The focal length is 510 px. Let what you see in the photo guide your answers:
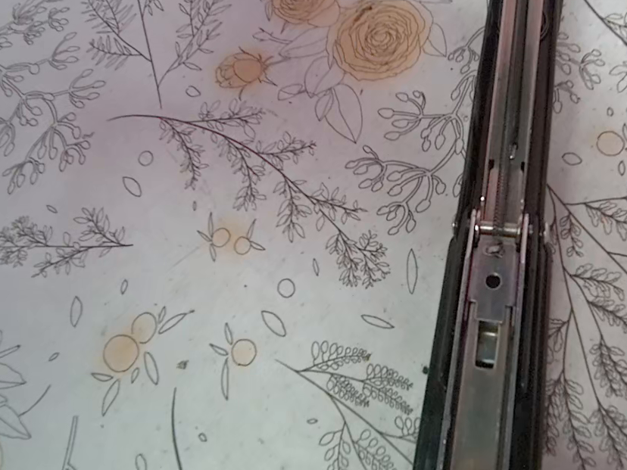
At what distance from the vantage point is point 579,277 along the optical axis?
0.141 metres

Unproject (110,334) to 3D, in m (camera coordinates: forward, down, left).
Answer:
(0.192, 0.031, 0.063)

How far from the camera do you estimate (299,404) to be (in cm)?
15.9

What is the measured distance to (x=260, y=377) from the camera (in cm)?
16.7

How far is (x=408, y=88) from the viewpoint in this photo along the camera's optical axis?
189mm

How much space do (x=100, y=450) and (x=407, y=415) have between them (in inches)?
3.79

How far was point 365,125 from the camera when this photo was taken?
0.621ft

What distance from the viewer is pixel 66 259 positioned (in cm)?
21.1

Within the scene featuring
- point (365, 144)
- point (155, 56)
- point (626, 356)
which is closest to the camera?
point (626, 356)

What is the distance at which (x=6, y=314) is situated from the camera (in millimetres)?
210

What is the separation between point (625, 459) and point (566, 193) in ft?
0.255

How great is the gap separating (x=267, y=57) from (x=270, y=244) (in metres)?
0.076

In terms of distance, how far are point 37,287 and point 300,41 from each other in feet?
0.417

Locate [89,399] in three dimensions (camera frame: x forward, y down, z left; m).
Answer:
(0.185, 0.050, 0.067)

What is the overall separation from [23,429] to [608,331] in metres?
0.185

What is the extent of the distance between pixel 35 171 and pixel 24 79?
0.047 meters

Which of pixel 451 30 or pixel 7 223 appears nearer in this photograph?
pixel 451 30

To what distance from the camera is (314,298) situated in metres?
0.170

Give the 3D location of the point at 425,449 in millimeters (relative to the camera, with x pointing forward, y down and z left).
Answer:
(132, 54, -30)

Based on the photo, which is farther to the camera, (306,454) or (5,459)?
(5,459)

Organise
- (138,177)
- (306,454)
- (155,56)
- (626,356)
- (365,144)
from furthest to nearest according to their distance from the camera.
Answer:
(155,56) > (138,177) > (365,144) > (306,454) > (626,356)

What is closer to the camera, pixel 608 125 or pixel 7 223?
pixel 608 125

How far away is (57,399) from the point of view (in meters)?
0.190
